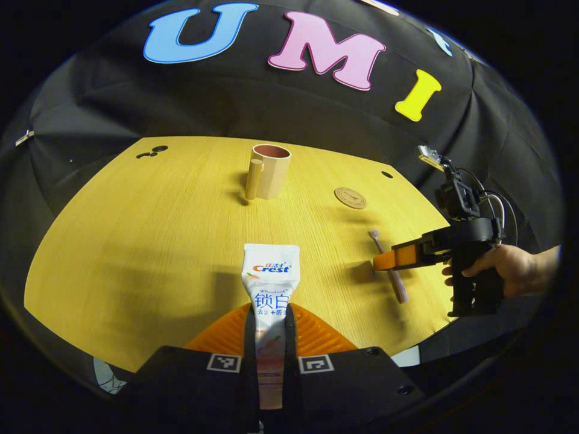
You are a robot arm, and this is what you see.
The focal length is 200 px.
Prompt: Depth of the point at (309, 193) from the viewer? A rough figure will do. Don't use digits.
Response: Forty-five centimetres.

Prompt: Depth of the beige cup at (268, 171) from the viewer? A rough figure will do. Don't use digits.
Response: Thirty-five centimetres.

Prompt: Depth of the white toothpaste tube at (271, 283) from the viewer? A rough figure will do. Don't use digits.
Response: Thirteen centimetres.

Prompt: Depth of the round brown coaster at (350, 198) from the viewer? A rough figure will do. Don't use digits.
Response: Forty-eight centimetres.

Prompt: Depth of the pale pink toothbrush at (398, 288) from the viewer? A rough figure will do. Don't use digits.
Response: Twenty-nine centimetres.

